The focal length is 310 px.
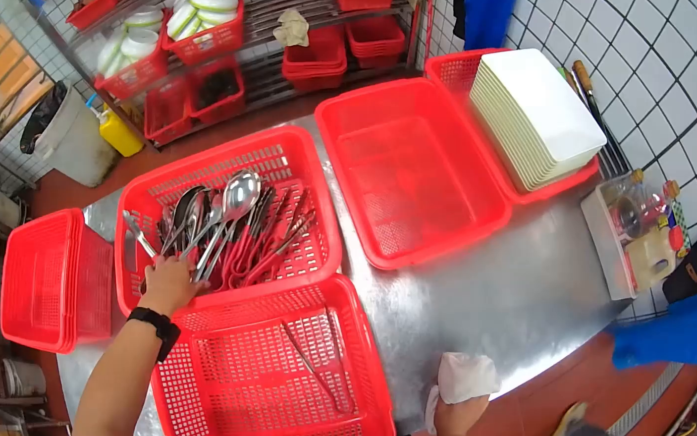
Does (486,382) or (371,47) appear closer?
(486,382)

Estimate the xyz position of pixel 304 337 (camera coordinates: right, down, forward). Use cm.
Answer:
(-8.8, 24.4, 58.2)

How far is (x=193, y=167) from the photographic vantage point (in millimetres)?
579

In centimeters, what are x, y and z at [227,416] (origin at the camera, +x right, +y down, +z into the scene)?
(-25.6, 43.4, 51.9)

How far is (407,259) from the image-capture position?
0.53 meters

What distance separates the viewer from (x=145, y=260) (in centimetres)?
55.2

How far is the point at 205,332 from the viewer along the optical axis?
0.59 m

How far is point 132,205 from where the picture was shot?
1.948ft

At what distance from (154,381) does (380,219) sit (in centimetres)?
58.5

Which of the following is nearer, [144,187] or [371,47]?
[144,187]

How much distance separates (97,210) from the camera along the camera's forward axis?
2.277 ft

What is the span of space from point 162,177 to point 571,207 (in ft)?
3.26

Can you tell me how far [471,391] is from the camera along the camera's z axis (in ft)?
1.49

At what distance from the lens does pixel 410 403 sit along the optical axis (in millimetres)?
535

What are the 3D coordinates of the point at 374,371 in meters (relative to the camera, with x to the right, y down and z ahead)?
(0.044, 0.245, 0.441)

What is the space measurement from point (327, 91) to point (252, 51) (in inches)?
22.93

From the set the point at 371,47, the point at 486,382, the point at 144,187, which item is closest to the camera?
the point at 486,382

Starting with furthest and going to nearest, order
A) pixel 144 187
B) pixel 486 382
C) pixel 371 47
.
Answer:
pixel 371 47 > pixel 144 187 > pixel 486 382

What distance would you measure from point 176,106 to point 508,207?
85.91 inches

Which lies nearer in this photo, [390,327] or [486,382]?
[486,382]

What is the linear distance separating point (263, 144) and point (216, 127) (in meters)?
1.46

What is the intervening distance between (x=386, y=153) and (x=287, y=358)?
0.52m

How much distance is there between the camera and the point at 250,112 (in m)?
1.78
